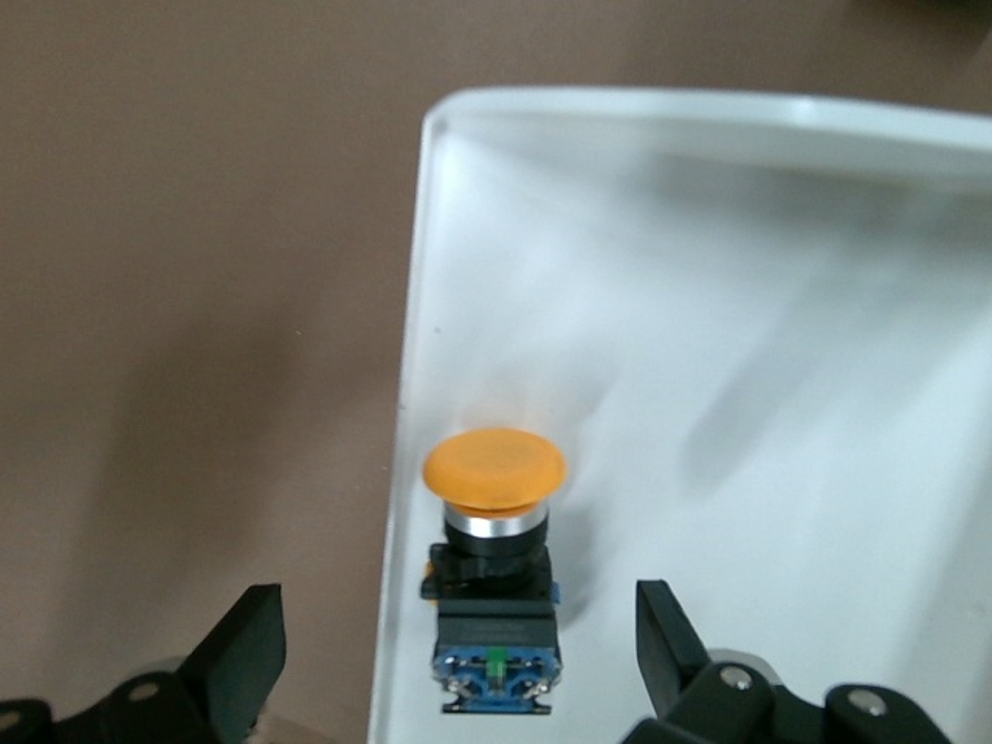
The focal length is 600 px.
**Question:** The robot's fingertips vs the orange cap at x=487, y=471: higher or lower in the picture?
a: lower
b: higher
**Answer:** a

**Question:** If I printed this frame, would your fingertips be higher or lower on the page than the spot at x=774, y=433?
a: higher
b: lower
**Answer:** b

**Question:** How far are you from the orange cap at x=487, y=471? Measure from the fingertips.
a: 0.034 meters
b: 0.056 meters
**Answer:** a

